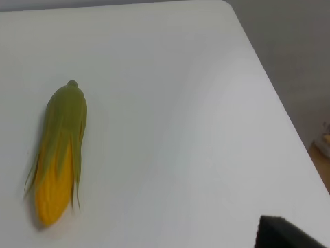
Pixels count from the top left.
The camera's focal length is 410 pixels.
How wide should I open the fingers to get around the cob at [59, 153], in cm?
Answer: 4.9 centimeters
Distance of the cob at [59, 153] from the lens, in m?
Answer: 0.430 meters
